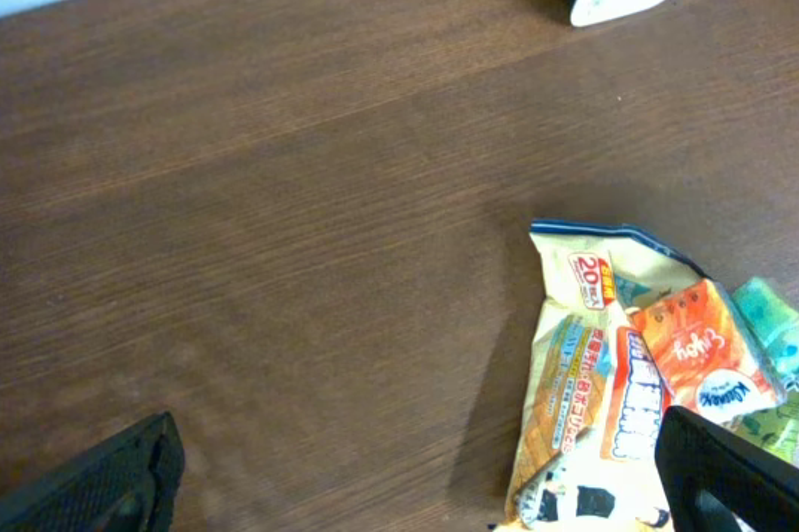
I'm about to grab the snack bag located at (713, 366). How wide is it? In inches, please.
Somewhere near 2.1 in.
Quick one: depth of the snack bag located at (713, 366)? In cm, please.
The depth is 28.2 cm.
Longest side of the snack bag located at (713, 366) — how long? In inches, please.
3.0 in or so.
